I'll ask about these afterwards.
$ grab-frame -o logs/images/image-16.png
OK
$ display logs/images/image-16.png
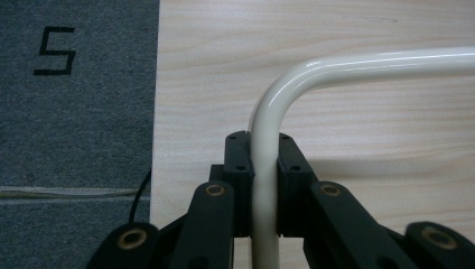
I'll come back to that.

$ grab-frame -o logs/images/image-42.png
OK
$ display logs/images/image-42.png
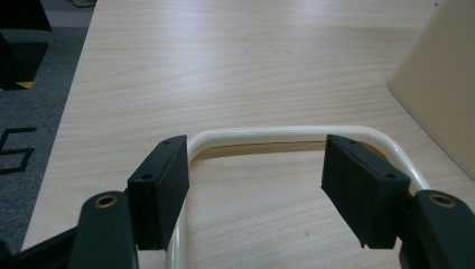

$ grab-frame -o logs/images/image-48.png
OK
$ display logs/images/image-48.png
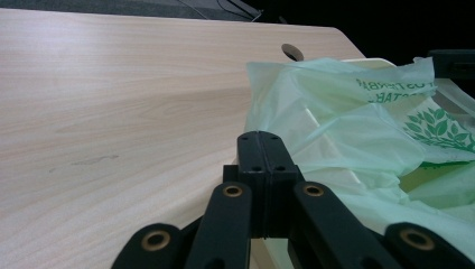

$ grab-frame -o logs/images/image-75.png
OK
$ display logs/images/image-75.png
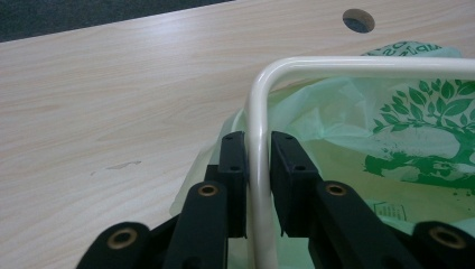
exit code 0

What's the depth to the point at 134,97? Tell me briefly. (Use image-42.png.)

Roughly 192 mm from the viewpoint.

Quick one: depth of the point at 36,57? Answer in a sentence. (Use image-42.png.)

It's about 1146 mm away.

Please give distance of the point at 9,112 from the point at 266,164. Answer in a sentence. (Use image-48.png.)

It comes to 241 mm.

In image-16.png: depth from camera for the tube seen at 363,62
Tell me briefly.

Roughly 87 mm.

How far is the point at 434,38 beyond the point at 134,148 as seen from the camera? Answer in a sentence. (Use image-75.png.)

The point at 434,38 sits 99 mm further back.

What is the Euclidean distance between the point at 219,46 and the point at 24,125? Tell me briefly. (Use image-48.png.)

Around 265 mm, point to point.

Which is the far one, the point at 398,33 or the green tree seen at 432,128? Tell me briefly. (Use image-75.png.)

The point at 398,33, by depth.

